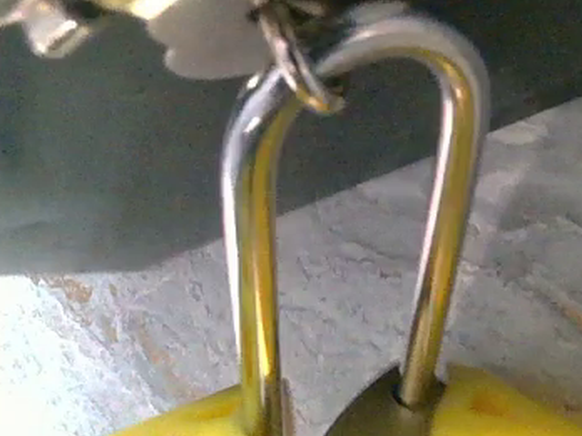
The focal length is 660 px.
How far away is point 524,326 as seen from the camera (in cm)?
9.2

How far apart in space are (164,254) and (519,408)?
0.088m

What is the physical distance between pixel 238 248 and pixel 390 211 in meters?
0.048

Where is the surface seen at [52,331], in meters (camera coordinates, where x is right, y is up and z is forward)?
(-0.066, -0.031, 0.189)

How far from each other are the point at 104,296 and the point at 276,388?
4.18 inches

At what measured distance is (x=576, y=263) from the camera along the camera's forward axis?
87 millimetres

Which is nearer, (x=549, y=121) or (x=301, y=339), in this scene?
(x=549, y=121)

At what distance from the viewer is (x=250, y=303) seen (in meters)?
0.068

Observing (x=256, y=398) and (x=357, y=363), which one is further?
(x=357, y=363)

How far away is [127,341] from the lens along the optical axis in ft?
0.533

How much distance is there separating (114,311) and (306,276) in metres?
0.066

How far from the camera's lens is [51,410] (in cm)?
18.8

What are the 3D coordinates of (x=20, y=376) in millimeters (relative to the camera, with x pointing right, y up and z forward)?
(-80, -47, 202)

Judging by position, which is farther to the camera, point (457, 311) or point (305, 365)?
point (305, 365)

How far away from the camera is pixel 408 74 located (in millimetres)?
78

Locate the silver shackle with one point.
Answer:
[444,204]

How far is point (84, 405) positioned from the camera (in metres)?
0.176

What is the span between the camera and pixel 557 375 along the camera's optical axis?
0.089 metres
